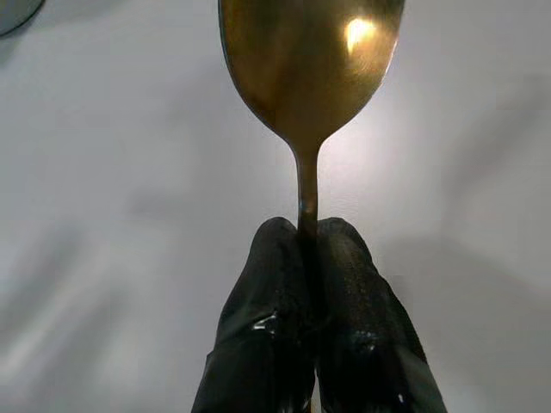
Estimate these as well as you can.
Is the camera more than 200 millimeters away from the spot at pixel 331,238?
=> No.
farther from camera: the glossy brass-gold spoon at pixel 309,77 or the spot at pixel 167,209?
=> The spot at pixel 167,209.
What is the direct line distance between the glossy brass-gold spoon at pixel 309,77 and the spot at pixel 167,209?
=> 109 millimeters.
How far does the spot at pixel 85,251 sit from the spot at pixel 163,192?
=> 48 millimeters.
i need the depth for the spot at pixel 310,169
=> 96 millimeters.
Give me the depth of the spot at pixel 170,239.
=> 169 millimeters.
